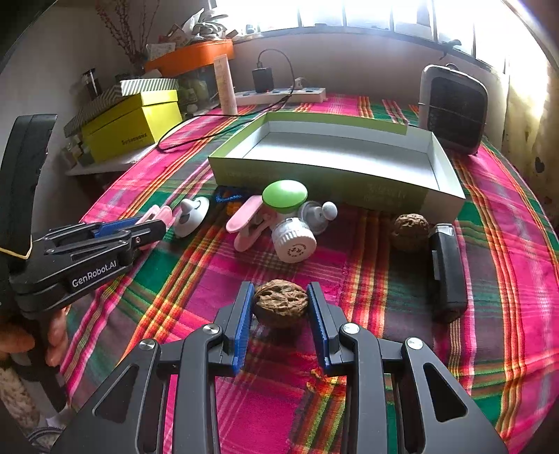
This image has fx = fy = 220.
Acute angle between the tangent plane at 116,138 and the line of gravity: 3°
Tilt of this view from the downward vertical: 44°
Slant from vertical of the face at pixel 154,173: 90°
